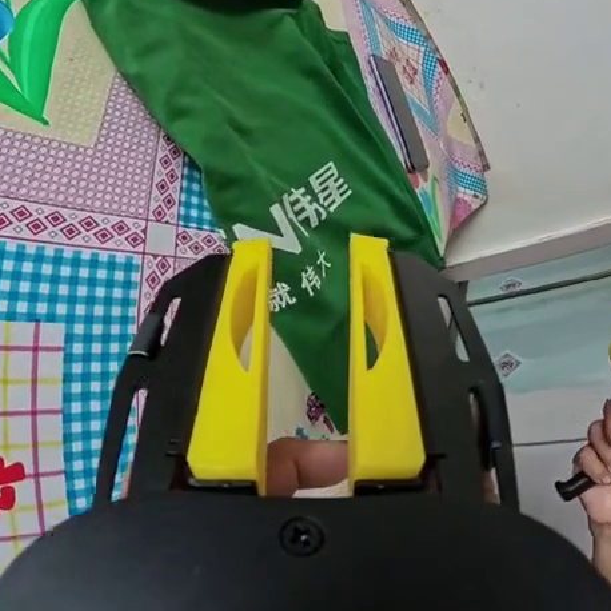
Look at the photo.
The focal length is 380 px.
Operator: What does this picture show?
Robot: A black gripper with yellow jaws is held over a green cloth item with white lettering, which lies on a colourful patterned cover.
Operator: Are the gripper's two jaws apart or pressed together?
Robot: Apart
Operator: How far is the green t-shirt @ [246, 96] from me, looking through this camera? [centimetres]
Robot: 25.0
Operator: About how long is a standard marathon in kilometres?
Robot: About 42 kilometres
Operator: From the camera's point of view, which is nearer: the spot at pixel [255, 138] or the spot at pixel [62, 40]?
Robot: spot at pixel [62, 40]
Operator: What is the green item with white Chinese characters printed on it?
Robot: It is a piece of green fabric that looks like a garment.
